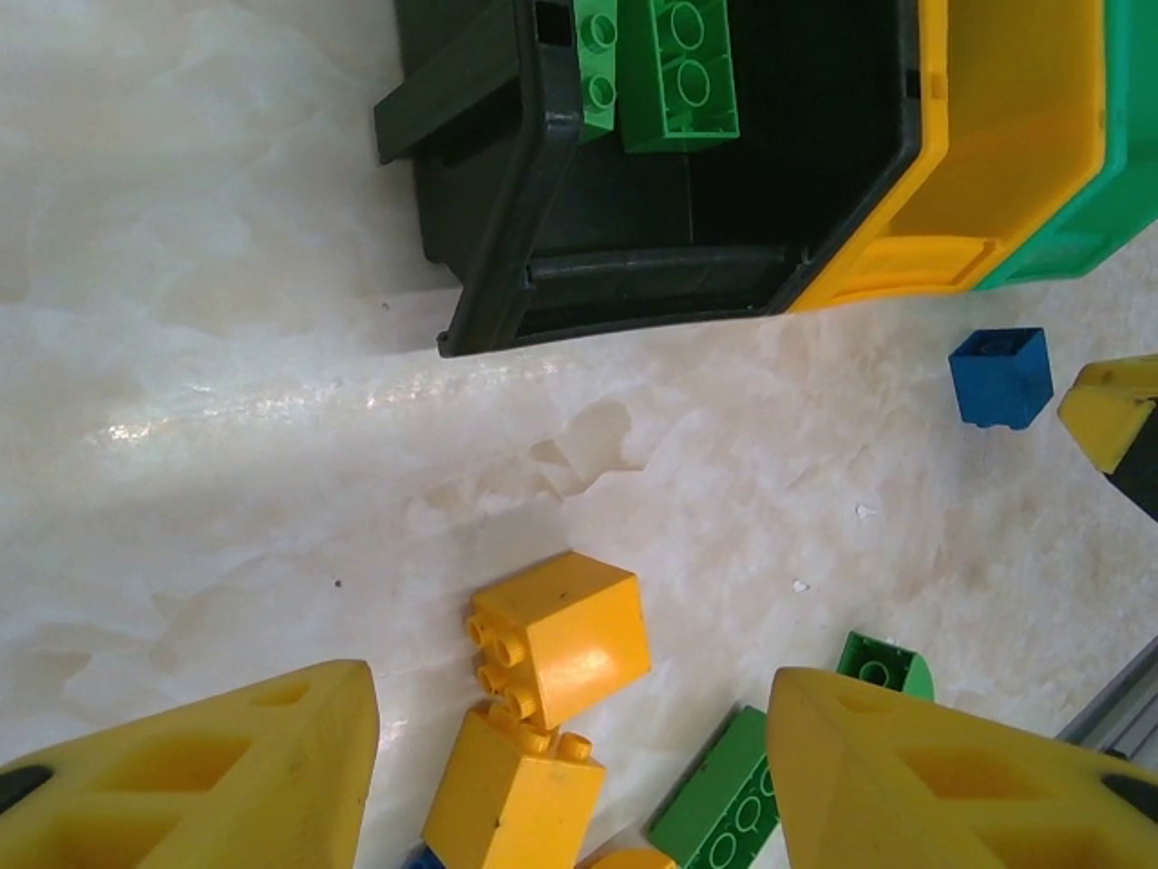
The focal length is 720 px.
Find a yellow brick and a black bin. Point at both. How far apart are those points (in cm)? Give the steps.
Yellow brick: pixel (561, 634), depth ≈ 19.2 cm
Black bin: pixel (818, 122), depth ≈ 20.0 cm
Gap in the image plane ≈ 16.0 cm
Depth gap = 20.0 − 19.2 = 0.8 cm
Distance = √(gap in the image plane² + depth gap²) = √(16.0² + 0.8²) = 16.0 cm
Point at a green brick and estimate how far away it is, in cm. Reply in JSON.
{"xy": [717, 822], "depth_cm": 24.8}
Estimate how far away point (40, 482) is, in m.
0.15
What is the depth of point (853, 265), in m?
0.23
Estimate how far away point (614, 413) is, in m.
0.24
